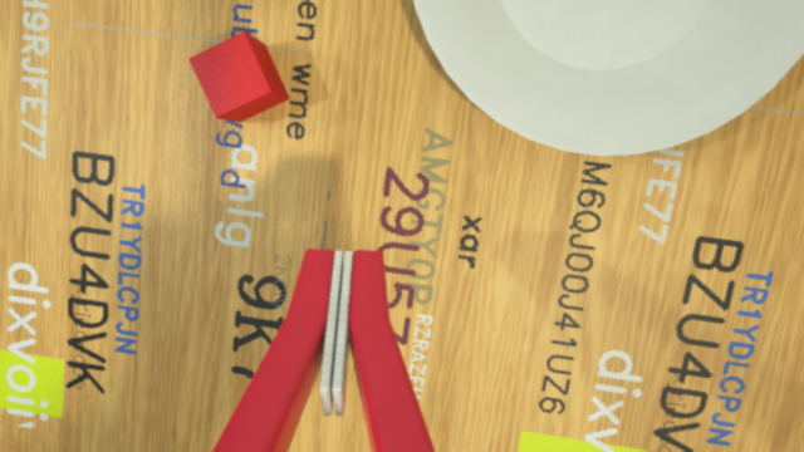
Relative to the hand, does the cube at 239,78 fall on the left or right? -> Looks like left.
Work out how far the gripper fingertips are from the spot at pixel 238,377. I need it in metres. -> The spot at pixel 238,377 is 0.121 metres away.
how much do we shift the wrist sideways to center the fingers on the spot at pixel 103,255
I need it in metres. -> My estimate is 0.118 metres left.
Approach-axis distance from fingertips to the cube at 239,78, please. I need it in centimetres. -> Around 7.9 centimetres forward.
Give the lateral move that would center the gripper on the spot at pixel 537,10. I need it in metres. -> 0.070 metres right.
